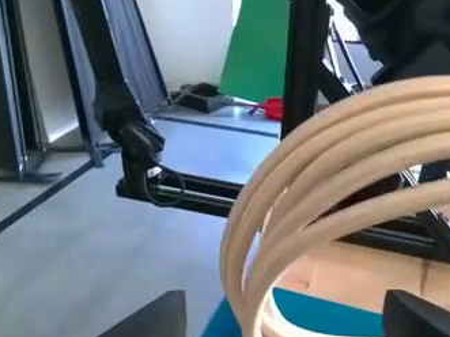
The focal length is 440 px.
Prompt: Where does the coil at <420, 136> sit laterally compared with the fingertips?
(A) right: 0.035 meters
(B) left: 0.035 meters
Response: (A) right: 0.035 meters

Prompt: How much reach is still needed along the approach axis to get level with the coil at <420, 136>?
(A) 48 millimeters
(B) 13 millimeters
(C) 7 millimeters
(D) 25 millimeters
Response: (D) 25 millimeters

